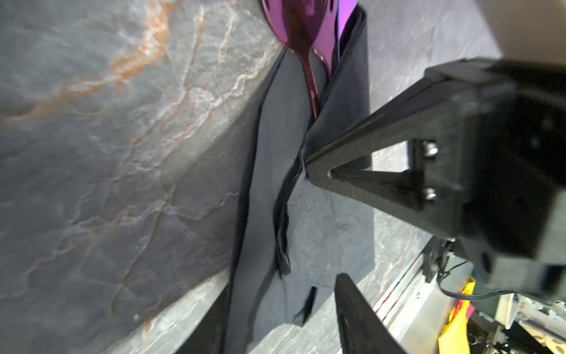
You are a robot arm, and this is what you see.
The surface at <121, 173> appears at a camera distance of 3.0 in.
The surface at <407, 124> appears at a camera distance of 3.3 in.
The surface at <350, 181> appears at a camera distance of 4.6 in.
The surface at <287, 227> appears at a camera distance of 4.9 in.
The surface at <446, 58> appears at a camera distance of 9.1 in.
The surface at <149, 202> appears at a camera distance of 3.3 in.
